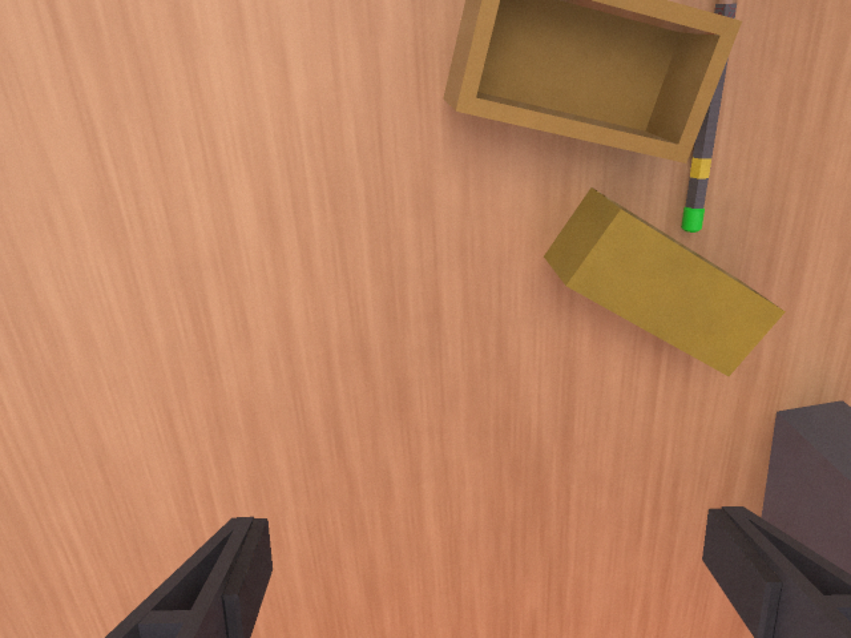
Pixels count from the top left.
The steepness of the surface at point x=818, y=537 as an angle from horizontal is 90°.
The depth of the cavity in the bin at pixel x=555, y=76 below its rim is 2.8 cm.
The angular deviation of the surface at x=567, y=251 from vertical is 0°.
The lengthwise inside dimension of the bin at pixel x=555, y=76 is 7.3 cm.
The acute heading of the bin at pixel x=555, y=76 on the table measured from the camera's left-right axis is 13°.
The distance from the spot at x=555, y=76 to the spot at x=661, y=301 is 9.4 cm.
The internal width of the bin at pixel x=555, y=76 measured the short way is 3.5 cm.
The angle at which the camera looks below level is 64°.
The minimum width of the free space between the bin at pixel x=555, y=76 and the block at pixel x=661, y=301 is 2.0 cm.
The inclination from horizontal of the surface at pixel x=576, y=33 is 0°.
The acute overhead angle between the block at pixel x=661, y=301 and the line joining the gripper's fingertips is 32°.
